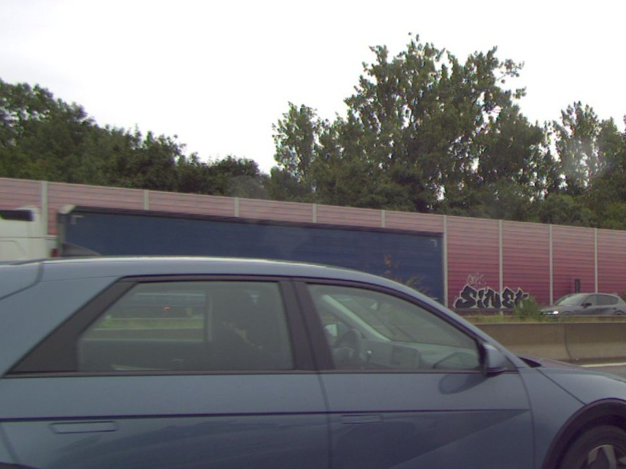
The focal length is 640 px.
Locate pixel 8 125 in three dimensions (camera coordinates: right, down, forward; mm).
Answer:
(-24271, -8359, 56998)

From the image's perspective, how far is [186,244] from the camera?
21.7 metres

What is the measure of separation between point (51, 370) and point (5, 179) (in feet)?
93.7

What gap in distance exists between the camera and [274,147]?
8034 centimetres

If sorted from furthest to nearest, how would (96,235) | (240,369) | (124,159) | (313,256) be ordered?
1. (124,159)
2. (313,256)
3. (96,235)
4. (240,369)

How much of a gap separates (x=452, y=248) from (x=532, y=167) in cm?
4914

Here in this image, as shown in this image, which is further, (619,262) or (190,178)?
(619,262)

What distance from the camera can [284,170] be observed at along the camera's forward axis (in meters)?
67.6

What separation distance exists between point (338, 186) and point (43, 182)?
16.4m

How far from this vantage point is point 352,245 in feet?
78.4

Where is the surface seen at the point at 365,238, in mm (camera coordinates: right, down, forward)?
(2024, 151, 24239)

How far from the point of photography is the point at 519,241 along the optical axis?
38.2 metres

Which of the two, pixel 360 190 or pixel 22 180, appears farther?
pixel 360 190

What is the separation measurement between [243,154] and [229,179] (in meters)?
2.33

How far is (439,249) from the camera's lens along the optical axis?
2534 cm

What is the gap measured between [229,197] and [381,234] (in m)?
9.90

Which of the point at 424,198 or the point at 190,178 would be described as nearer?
the point at 190,178

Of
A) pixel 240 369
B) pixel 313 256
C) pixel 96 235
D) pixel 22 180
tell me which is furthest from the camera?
pixel 22 180

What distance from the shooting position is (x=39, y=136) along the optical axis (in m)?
54.1

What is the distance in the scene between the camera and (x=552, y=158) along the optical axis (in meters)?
70.5

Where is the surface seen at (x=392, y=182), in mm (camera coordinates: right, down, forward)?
(5356, -3287, 42431)

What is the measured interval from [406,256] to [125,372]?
22649mm

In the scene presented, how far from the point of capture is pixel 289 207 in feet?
108
